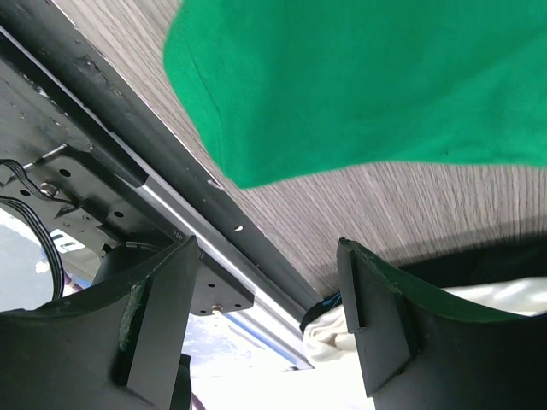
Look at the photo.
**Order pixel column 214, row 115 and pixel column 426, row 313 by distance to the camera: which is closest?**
pixel column 426, row 313

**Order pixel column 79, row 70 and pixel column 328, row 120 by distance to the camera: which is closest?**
pixel column 328, row 120

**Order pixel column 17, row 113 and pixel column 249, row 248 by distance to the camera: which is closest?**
pixel column 17, row 113

